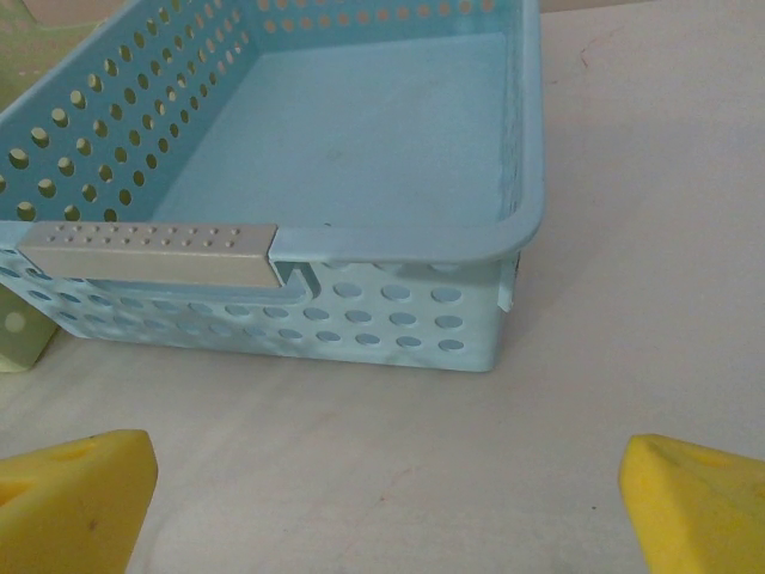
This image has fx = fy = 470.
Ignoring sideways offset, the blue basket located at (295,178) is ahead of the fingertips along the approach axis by 19 centimeters.
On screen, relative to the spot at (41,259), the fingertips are lower.
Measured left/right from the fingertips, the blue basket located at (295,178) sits 5 centimeters left.
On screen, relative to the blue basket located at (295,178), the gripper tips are lower.
